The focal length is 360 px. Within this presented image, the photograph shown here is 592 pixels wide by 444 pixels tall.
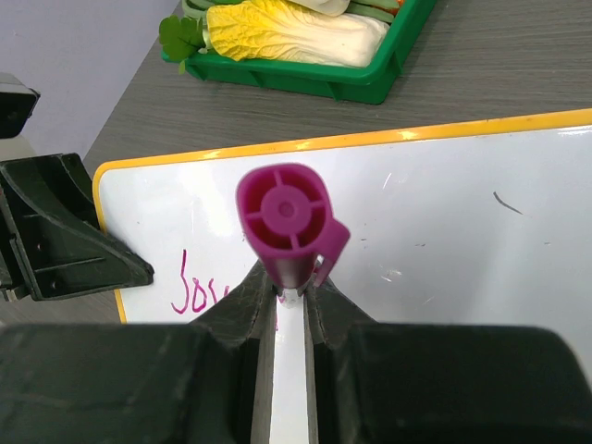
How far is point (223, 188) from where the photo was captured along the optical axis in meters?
0.208

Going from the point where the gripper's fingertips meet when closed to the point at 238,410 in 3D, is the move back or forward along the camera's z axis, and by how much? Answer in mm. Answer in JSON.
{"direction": "back", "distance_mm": 90}

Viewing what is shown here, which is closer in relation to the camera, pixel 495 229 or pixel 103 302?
pixel 495 229

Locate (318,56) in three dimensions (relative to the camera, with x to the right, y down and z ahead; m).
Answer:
(0.022, -0.172, 0.375)

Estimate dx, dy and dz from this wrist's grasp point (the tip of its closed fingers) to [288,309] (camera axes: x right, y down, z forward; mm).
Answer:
(-2, 32, 56)

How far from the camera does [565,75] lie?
315 mm

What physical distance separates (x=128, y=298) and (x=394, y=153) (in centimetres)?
23.0

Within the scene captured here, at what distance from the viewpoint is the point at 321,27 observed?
0.370 m

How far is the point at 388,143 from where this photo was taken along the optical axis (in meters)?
0.157

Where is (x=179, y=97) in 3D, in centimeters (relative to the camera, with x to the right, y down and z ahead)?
(-18.9, -20.0, 58.1)

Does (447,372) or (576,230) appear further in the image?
(576,230)

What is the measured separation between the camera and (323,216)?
0.055 meters

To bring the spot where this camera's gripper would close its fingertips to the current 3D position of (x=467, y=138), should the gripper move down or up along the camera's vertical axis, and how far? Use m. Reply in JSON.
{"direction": "up", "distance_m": 0.051}

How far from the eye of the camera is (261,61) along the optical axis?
41.5 cm

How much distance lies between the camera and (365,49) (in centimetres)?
34.9

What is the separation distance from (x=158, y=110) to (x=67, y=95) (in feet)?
0.638

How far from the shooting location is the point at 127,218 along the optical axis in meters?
0.258

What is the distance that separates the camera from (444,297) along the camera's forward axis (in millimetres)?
160

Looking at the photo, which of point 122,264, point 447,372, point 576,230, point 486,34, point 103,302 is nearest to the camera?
point 447,372

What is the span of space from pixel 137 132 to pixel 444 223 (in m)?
0.573

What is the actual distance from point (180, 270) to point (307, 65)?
25.8 cm

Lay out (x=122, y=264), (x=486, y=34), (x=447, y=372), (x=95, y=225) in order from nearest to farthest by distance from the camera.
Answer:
1. (x=447, y=372)
2. (x=122, y=264)
3. (x=95, y=225)
4. (x=486, y=34)

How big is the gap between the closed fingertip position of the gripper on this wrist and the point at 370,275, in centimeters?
4.7

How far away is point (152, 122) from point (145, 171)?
40.0 centimetres

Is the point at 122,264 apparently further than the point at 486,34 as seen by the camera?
No

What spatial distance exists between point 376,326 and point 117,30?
0.831 meters

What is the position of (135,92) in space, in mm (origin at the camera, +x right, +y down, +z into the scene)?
(-294, -234, 653)
